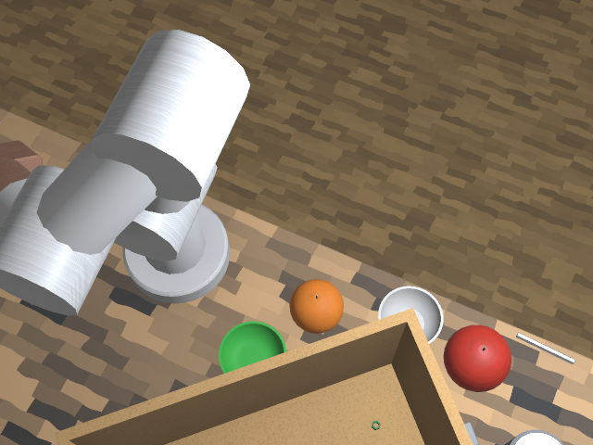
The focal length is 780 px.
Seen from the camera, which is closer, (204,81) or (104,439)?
(204,81)

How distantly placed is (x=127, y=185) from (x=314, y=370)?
12.08 inches

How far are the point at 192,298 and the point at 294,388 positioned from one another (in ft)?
0.60

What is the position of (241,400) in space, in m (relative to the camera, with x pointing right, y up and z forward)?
(-0.061, -0.197, 0.860)

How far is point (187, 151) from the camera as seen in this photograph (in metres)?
0.64

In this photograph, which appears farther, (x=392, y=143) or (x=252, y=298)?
(x=392, y=143)

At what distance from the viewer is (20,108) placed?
6.684 feet

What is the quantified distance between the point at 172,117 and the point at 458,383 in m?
0.49

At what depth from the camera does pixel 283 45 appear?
2112 millimetres

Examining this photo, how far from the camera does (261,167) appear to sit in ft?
6.41

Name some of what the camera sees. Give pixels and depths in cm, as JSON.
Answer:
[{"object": "bowl", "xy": [249, 345], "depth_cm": 96.7}]

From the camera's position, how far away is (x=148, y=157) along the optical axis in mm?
642

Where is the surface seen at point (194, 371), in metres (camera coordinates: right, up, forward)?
(-0.126, -0.183, 0.959)

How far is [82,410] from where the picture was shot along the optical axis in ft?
3.08

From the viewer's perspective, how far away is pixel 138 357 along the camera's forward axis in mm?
967

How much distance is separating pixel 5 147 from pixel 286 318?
0.39 meters

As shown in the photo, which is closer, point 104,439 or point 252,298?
point 104,439

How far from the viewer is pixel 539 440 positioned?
2.622ft
